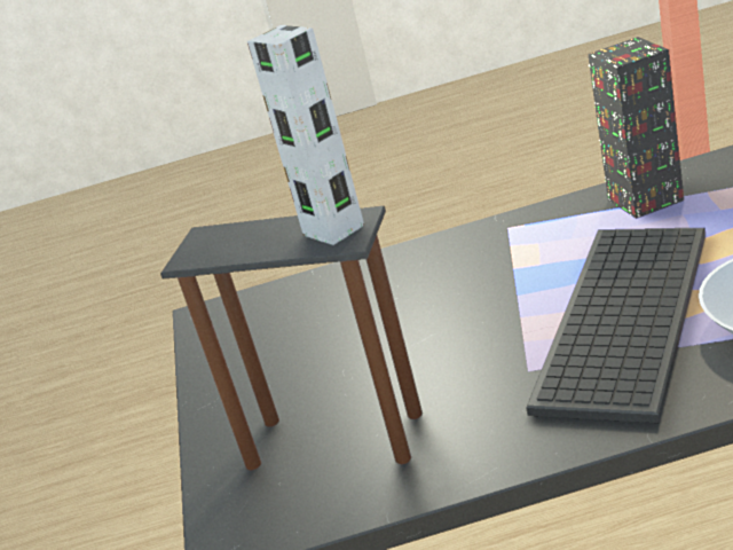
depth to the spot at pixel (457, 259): 142 cm.
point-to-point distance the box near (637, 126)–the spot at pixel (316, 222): 53 cm.
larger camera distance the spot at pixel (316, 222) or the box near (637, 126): The box near (637, 126).
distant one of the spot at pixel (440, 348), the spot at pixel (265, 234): The spot at pixel (440, 348).
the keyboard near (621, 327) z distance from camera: 118 cm.
